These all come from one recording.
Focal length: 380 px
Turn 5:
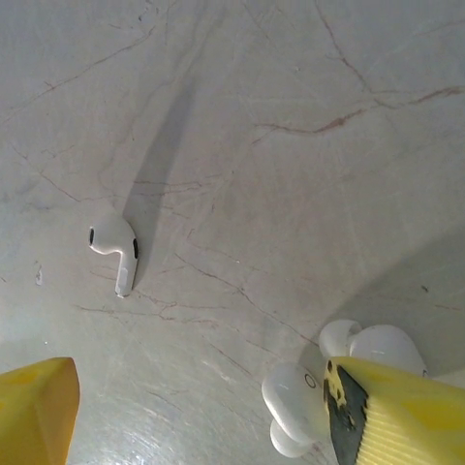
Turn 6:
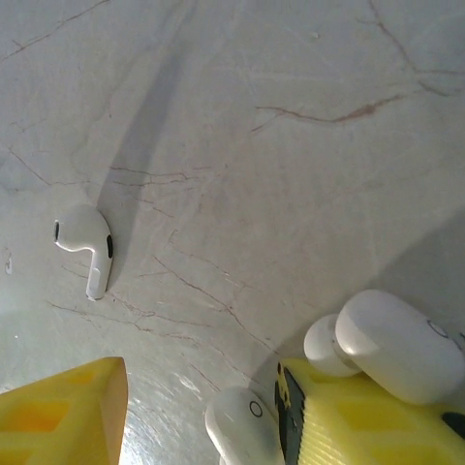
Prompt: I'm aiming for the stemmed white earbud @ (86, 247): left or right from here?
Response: left

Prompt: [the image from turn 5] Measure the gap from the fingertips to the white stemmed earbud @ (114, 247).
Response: 6.5 centimetres

